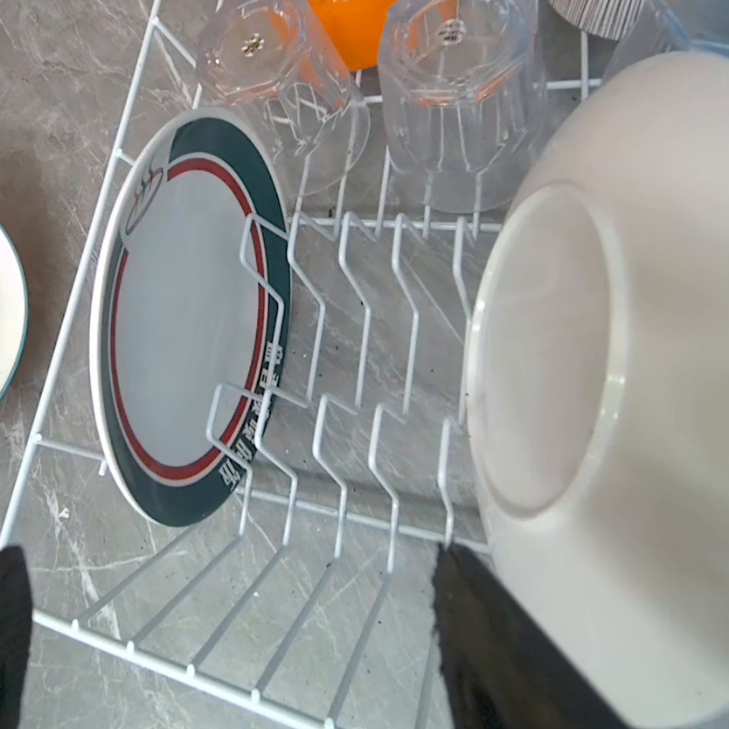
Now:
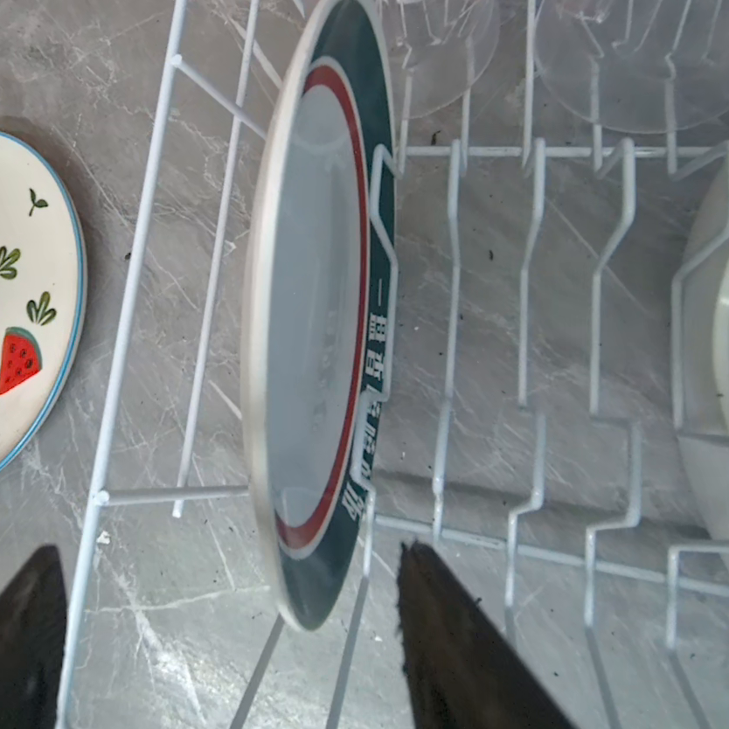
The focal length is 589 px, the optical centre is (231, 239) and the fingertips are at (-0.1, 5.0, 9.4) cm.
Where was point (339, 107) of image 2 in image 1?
[226, 187]
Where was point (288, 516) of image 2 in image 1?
[159, 455]
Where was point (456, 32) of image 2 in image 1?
[324, 136]
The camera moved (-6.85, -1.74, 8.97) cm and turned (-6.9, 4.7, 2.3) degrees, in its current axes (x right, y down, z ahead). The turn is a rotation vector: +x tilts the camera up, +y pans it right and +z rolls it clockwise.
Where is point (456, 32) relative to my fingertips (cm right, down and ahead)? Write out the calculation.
Match in image 1: (324, 136)
Lens distortion: small
With the camera's turn undone = (324, 136) rotated by (6.9, -4.7, -2.3) degrees = (271, 59)
Shift in x = 271 - 456 = -185 px
Pixels from centre = 271 - 231 = 40 px
Depth = (focal length * move right - pixels from centre * move ahead) / shift = (589 * (-6.85) - 40 * 8.97) / (-185) = (-4034.65 - 358.8) / (-185) = -4393.45 / (-185) = 23.7 cm
Right of the camera ~ 9.1 cm
Down from the camera ~ -7.8 cm
Offset = (right, down, depth) - fingertips = (9.1, -7.8, 23.7) - (-0.1, 5.0, 9.4) = (9.2, -12.8, 14.3) cm
If I closed now, would that point be between the fingertips? no
